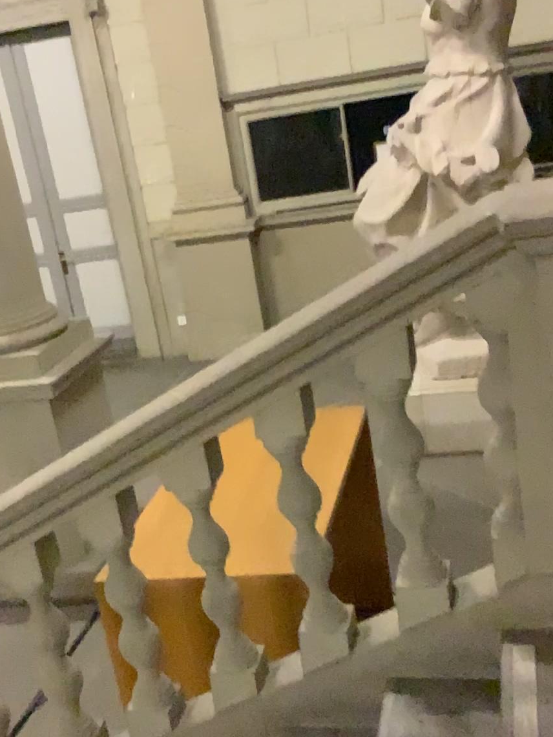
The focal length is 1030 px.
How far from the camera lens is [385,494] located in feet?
8.42

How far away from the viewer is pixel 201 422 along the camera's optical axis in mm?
2528

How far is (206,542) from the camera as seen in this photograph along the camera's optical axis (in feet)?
8.86

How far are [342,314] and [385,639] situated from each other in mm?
873

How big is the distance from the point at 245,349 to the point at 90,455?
507mm

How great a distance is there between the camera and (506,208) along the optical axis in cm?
221

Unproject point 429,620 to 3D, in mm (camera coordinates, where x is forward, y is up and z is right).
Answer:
(2601, -637, 386)

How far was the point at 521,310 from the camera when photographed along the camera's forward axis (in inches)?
89.2

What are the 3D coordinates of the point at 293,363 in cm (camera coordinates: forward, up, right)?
(242, 1, 4)

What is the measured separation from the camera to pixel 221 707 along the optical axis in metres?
2.88

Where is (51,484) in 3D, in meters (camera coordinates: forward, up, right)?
(2.68, -0.30, -0.59)

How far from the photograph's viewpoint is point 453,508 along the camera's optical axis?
8.33 feet

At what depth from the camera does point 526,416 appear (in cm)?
234

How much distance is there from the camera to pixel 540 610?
2.48 m
